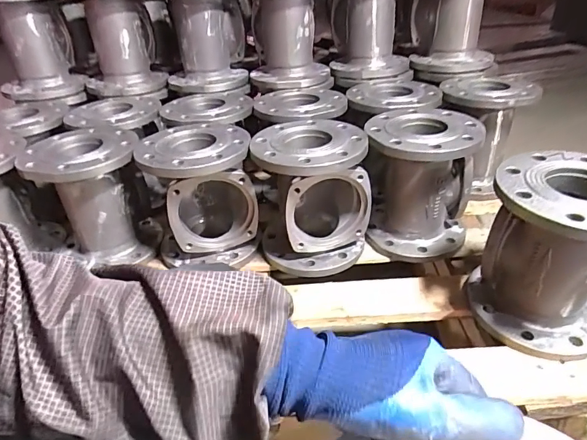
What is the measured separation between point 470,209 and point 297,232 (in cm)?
40.9

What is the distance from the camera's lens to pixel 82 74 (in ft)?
3.482

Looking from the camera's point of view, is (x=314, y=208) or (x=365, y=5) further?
(x=365, y=5)

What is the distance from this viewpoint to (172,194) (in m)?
0.687

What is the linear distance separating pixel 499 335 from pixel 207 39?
0.821 m

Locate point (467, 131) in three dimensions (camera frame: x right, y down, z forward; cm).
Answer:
(27.8, -14.1, 66.3)

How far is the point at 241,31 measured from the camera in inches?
40.46

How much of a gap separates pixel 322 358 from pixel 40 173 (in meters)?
0.595

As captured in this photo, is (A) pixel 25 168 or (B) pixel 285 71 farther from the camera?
(B) pixel 285 71

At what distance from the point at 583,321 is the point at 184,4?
0.934 metres

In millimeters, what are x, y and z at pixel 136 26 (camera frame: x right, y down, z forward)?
(-361, -446, 956)

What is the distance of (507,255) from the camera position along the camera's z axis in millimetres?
575

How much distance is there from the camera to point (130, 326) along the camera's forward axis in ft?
0.824

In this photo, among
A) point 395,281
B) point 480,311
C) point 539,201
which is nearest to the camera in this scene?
point 539,201

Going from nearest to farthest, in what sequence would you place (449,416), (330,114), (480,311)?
1. (449,416)
2. (480,311)
3. (330,114)

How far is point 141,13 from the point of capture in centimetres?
96.4

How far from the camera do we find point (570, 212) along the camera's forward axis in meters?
0.463

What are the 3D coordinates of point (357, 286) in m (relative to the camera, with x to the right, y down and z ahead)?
(0.110, 0.114, 0.710)

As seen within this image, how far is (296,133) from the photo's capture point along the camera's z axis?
72.7 cm

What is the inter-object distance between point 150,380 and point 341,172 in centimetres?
47.4

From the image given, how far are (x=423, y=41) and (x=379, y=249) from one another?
0.621 metres

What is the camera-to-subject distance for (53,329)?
22.5cm

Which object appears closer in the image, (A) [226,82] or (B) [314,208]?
(B) [314,208]
